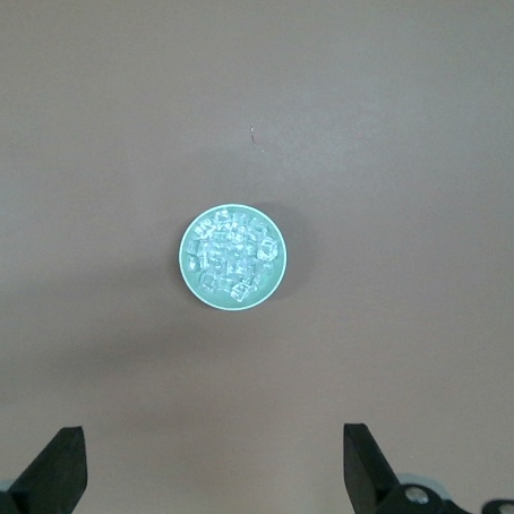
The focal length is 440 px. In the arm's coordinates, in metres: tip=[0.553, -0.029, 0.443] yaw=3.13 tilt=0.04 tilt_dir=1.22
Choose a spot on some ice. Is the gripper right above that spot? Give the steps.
Ice: pixel (231, 255)
Where the gripper would land: (236, 270)
Offset right in the image ≈ -0.006 m
Offset up in the image ≈ 0.020 m
Image right, in the arm's axes = (cos(yaw), sin(yaw)) = (cos(3.13), sin(3.13)) = (-1.000, 0.012)
Image up, in the arm's axes = (-sin(yaw), cos(yaw)) = (-0.012, -1.000)
Move = offset right × image right + offset up × image up = -0.006 × (-1.000, 0.012) + 0.020 × (-0.012, -1.000) = (0.006, -0.020) m
New position = tip + move = (0.553, -0.029) + (0.006, -0.020) = (0.559, -0.049) m
Distance to move = √(0.006² + (-0.020)²) = 0.021 m
Lined up (within 0.02 m)? 0.021 ≥ 0.02, so no
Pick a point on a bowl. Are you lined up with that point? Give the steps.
Bowl: pixel (183, 259)
Where the gripper would land: (236, 270)
Offset right in the image ≈ -0.065 m
Offset up in the image ≈ 0.016 m
Image right, in the arm's axes = (cos(yaw), sin(yaw)) = (cos(3.13), sin(3.13)) = (-1.000, 0.012)
Image up, in the arm's axes = (-sin(yaw), cos(yaw)) = (-0.012, -1.000)
Move = offset right × image right + offset up × image up = -0.065 × (-1.000, 0.012) + 0.016 × (-0.012, -1.000) = (0.065, -0.017) m
New position = tip + move = (0.553, -0.029) + (0.065, -0.017) = (0.618, -0.046) m
Distance to move = √(0.065² + (-0.017)²) = 0.067 m
Lined up (within 0.02 m)? 0.067 ≥ 0.02, so no
